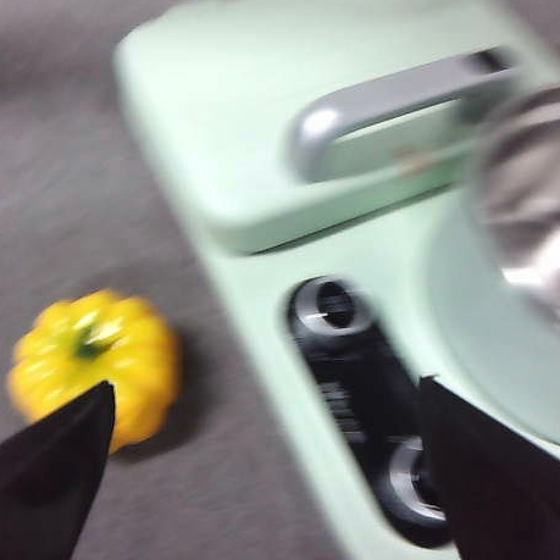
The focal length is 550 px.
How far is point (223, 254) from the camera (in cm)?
29.8
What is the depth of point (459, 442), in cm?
9.8
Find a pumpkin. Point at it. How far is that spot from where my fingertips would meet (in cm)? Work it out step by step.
Where the fingertips would meet: pixel (270, 397), depth ≈ 12.3 cm
Pumpkin: pixel (95, 361), depth ≈ 27.0 cm
Forward = object depth - fingertip depth = 27.0 - 12.3 = 14.7 cm
Right of the fingertips ≈ -8.4 cm
Down from the fingertips ≈ 1.8 cm
Total distance = √(forward² + right² + down²) = √(14.7² + (-8.4)² + 1.8²) = 17.0 cm
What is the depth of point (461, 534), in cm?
10.1
